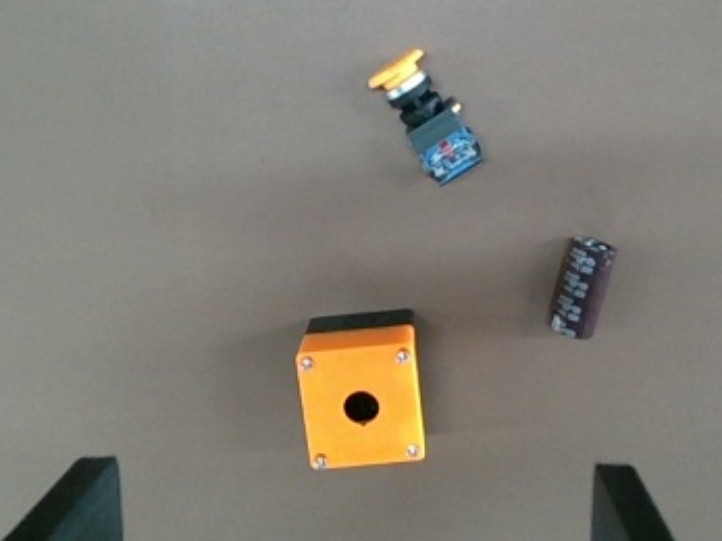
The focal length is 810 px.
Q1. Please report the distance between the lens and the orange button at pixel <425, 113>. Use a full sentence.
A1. The distance between the lens and the orange button at pixel <425, 113> is 47.8 cm.

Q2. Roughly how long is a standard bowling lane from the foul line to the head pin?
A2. It is about 18.3 metres, or 60 feet, long.

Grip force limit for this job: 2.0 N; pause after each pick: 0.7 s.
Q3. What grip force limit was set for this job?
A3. The grip force limit is 2.0 N.

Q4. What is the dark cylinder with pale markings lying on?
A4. It is lying on a plain grey surface.

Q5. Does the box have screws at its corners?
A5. Yes, it does.

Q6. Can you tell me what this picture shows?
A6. A yellow-orange box with a round hole, a push button with a yellow cap and a dark cylinder lie apart on a grey surface, with two dark gripper fingers at the bottom edge.

